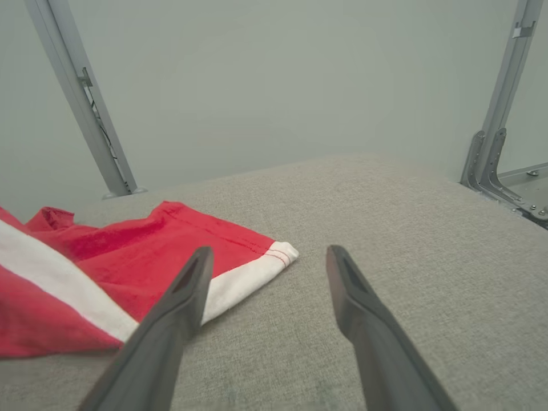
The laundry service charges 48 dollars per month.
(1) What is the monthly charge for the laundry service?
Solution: 48 dollars
(2) Which is the more faraway one, the garment near (32, 274) or pixel (289, 141)? Format: JSON
Solution: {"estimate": "pixel (289, 141)"}
(3) In three-dimensional space, how far apart are the garment near (32, 274) and pixel (374, 166) (inches)? Format: JSON
Solution: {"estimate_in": 14.3}
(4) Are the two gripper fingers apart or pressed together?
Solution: Apart
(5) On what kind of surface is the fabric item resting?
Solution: It is resting on a flat, grey surface with a speckled texture.
(6) Pixel (266, 95): how much farther than pixel (374, 166) (inches)? Format: JSON
Solution: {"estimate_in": 10.4}
(7) What's the camera's distance to pixel (520, 160) (inches)? Format: JSON
Solution: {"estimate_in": 35.6}
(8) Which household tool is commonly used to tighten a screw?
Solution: A screwdriver
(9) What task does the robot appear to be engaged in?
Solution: Handling or folding fabric
